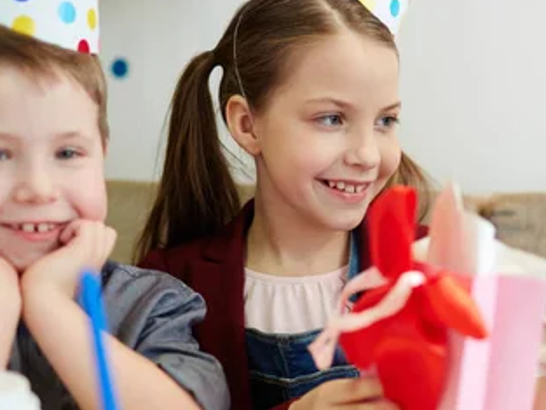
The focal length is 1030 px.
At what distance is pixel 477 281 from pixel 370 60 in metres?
0.68

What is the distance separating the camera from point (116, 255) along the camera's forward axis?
222cm

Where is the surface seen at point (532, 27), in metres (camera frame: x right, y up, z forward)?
(0.60, 0.41, 2.34)

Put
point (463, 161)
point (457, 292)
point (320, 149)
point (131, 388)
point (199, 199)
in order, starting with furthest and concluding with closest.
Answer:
point (463, 161) > point (199, 199) > point (320, 149) > point (131, 388) > point (457, 292)

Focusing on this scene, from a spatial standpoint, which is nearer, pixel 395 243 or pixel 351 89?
pixel 395 243

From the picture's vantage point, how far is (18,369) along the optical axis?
1.04 metres

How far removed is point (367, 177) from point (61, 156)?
466mm

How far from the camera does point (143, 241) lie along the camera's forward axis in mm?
1662

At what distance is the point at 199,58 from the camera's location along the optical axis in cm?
161

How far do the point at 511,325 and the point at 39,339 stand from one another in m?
0.44

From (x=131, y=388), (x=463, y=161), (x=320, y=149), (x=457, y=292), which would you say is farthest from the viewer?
(x=463, y=161)

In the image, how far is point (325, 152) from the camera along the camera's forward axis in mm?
1359

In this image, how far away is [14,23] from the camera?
1.05 m

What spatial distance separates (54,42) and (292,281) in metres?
0.53

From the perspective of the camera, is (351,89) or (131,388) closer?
(131,388)

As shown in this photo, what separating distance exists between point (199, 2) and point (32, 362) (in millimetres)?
1514

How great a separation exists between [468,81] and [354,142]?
1.09 meters

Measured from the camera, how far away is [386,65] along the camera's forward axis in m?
1.39

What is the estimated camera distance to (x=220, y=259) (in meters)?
1.44

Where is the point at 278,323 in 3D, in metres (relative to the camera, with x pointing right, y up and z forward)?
(0.01, -0.16, 1.42)

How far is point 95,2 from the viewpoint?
3.67ft

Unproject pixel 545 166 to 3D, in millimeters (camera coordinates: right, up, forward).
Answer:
(635, 90, 2370)

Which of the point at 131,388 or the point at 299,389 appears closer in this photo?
the point at 131,388
